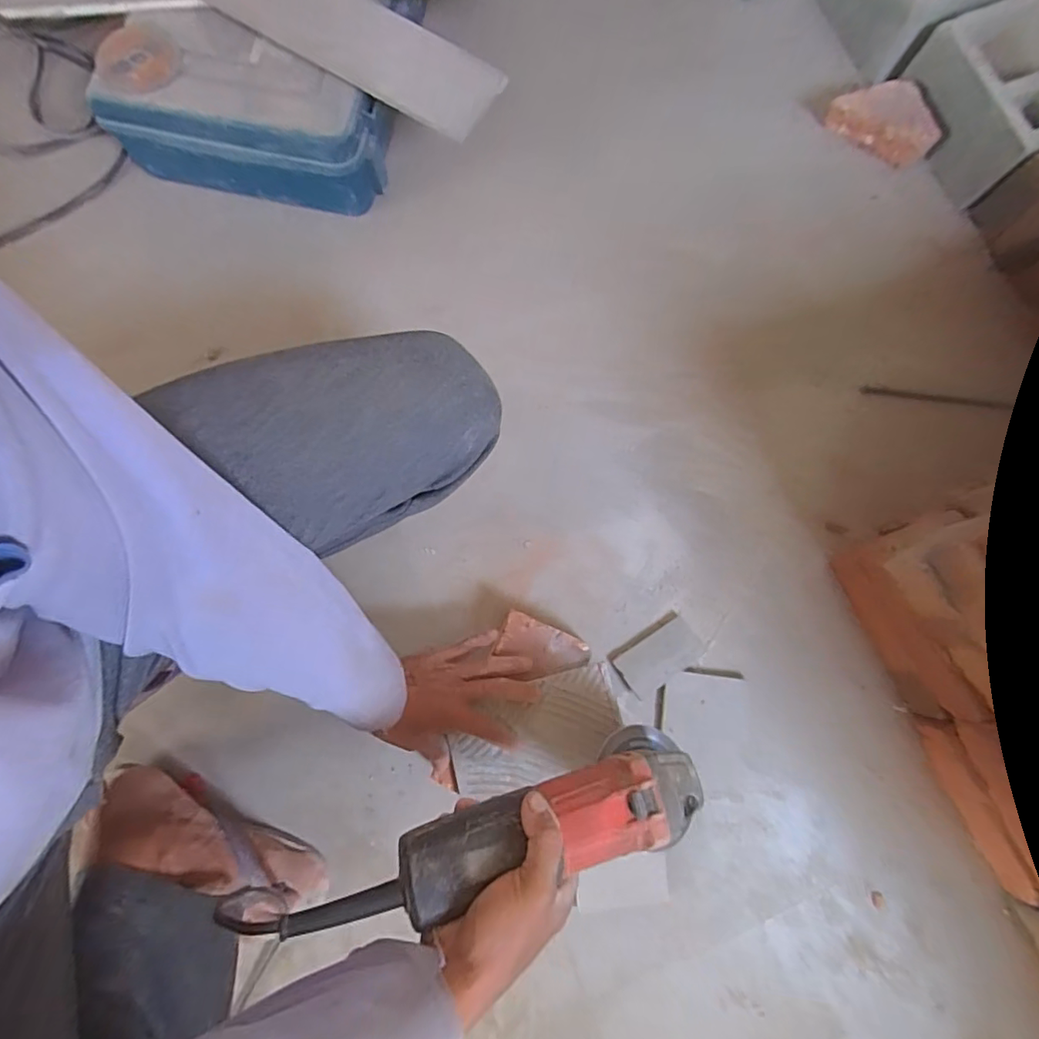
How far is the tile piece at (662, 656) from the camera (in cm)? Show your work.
Endpoints: (621, 684), (693, 630)
Real size ≈ 9.9 cm
Apparent size = sqrt((693 - 621)^2 + (684 - 630)^2) = 90 px
Focal length ≈ 530 px
Depth = focal length * real size / apparent size = 530 * 9.9 / 90 = 58.3 cm
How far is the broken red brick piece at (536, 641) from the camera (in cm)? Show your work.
Endpoints: (503, 622), (588, 661)
Real size ≈ 9.7 cm
Apparent size = sqrt((588 - 503)^2 + (661 - 622)^2) = 94 px
Depth = focal length * real size / apparent size = 530 * 9.7 / 94 = 54.7 cm
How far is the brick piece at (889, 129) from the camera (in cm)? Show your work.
Endpoints: (823, 124), (938, 124)
Real size ≈ 15.2 cm
Apparent size = 938 - 823 = 115 px
Depth = focal length * real size / apparent size = 530 * 15.2 / 115 = 70.1 cm
